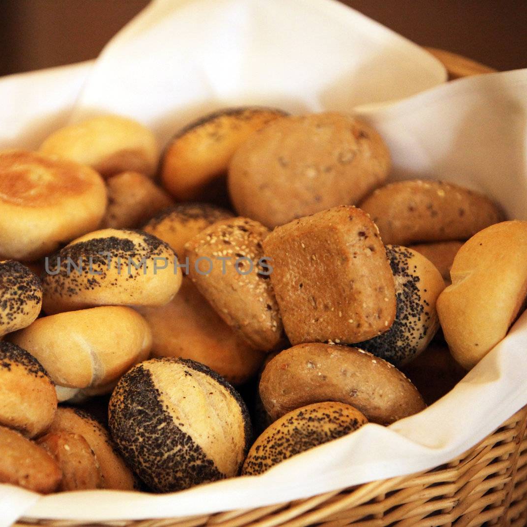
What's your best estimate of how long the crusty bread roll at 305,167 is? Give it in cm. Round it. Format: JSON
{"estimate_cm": 9}
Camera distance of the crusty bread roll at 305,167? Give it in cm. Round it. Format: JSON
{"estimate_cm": 54}
